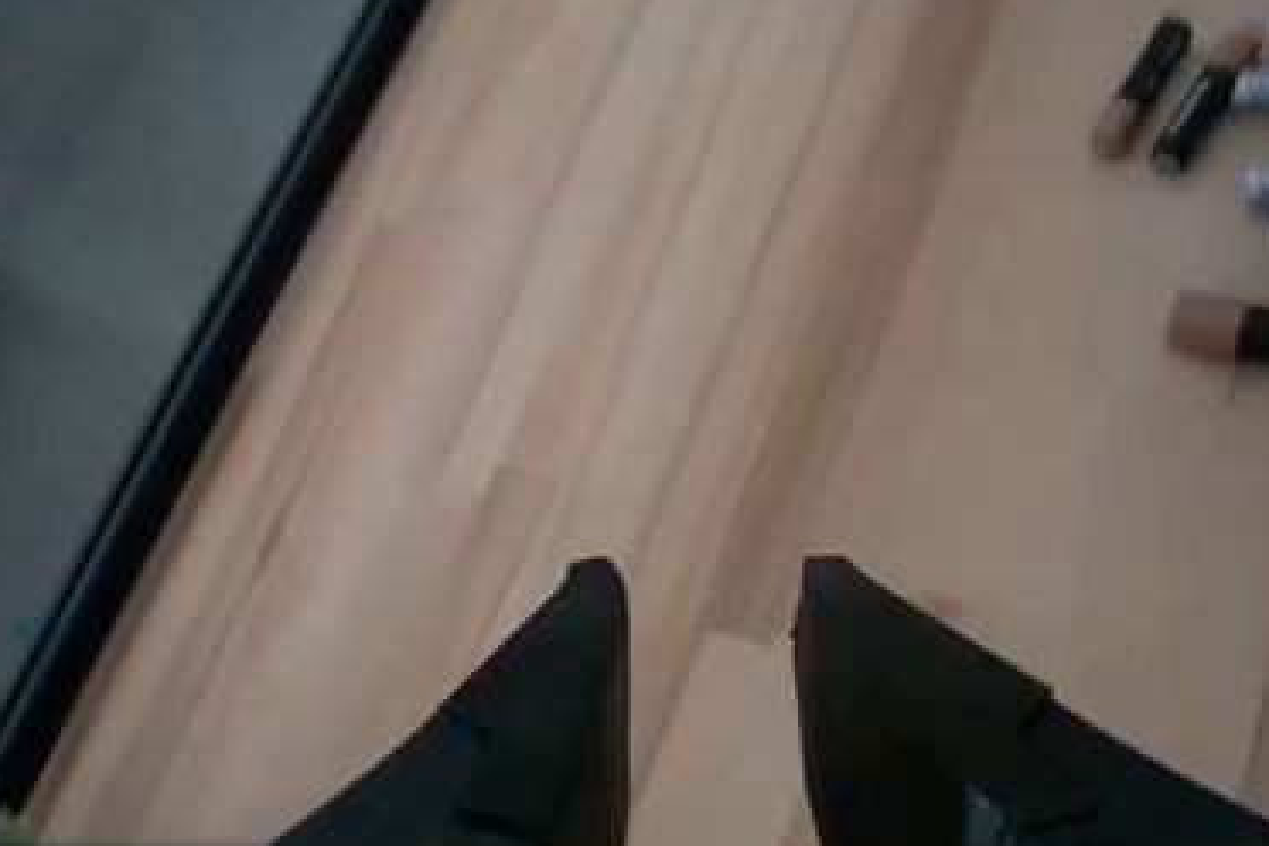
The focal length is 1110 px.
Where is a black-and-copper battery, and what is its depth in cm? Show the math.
Position in the image: (1168, 42)
Endpoints: (1101, 154), (1182, 19)
Size in the image = sqrt((1182 - 1101)**2 + (154 - 19)**2) = 157 px
True size ~ 4.6 cm
Depth = focal length * true size / size in the image = 1110 * 4.6 / 157 = 32.5 cm
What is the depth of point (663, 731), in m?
0.31
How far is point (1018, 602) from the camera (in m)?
0.27
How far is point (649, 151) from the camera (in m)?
0.41
